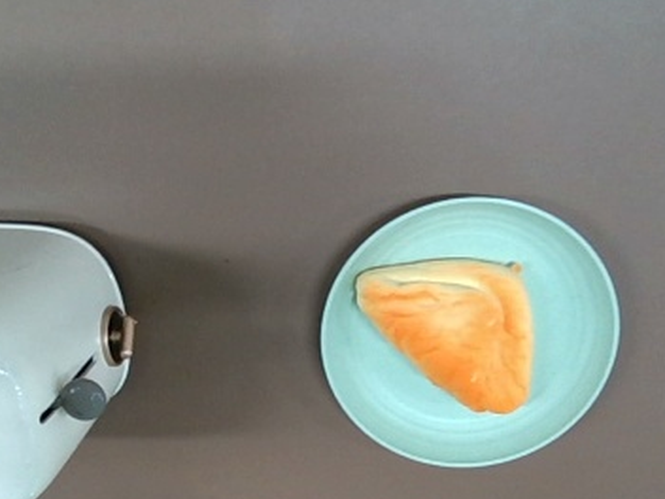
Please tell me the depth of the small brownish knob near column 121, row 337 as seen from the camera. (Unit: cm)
~48.1 centimeters

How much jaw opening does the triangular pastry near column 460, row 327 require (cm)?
~10.2 centimeters

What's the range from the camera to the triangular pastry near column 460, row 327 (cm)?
~46.6 centimeters

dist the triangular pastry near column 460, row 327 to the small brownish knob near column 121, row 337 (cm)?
~22.2 centimeters

